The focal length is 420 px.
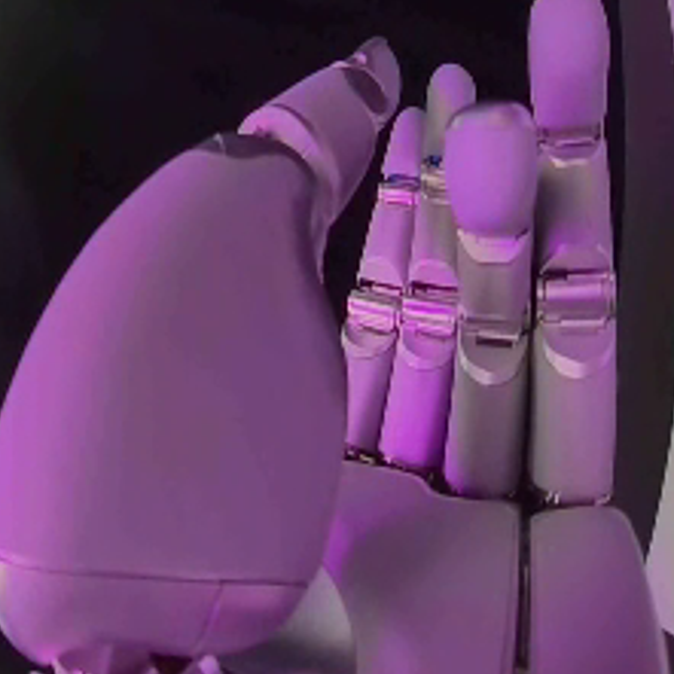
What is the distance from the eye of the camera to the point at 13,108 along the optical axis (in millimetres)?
695

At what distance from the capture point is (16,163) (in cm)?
67.6

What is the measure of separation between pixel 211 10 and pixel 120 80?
0.21 metres

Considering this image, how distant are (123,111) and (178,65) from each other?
12.8cm

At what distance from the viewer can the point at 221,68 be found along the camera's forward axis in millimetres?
640

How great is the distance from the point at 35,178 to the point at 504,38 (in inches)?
36.31

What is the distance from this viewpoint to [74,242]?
63.8 cm

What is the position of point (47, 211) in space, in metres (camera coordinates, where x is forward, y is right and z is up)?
(0.654, -0.554, 0.168)

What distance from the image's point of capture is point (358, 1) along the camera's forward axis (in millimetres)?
622

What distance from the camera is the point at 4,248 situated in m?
0.66

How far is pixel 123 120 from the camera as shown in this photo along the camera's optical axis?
65.3 centimetres

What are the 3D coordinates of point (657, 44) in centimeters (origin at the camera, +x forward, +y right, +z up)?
(25.8, 28.4, 18.0)

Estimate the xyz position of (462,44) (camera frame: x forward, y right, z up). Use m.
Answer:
(0.597, 0.218, 0.378)

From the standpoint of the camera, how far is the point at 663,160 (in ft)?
0.82

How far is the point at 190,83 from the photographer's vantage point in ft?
2.12
